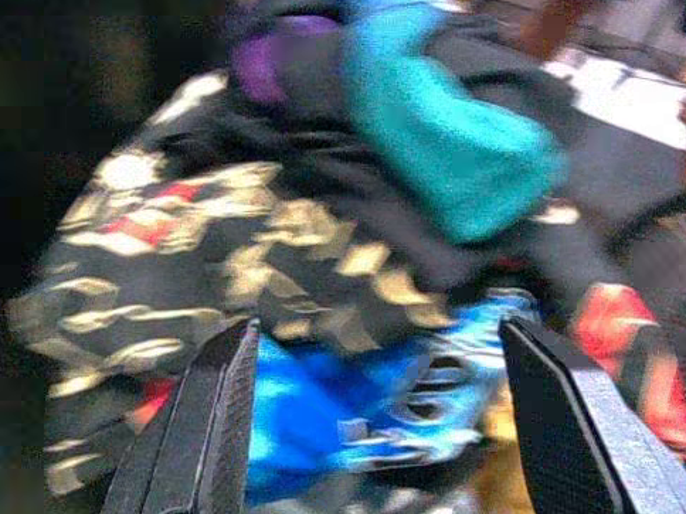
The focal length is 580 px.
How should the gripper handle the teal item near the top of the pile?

It should pinch a loose fold of the item and lift slowly, so that the items around it are not dragged along.

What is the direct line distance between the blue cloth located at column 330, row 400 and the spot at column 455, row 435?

0.061 meters

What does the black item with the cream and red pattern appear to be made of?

Soft fabric

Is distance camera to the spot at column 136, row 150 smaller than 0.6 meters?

yep

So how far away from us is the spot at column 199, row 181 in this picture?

0.272 meters

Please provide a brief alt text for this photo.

A blurry view between two dark gripper fingers shows a jumbled pile of colourful, fabric-like items.

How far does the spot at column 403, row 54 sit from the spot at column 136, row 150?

0.191 meters

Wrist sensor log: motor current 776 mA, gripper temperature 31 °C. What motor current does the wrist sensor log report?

776 mA

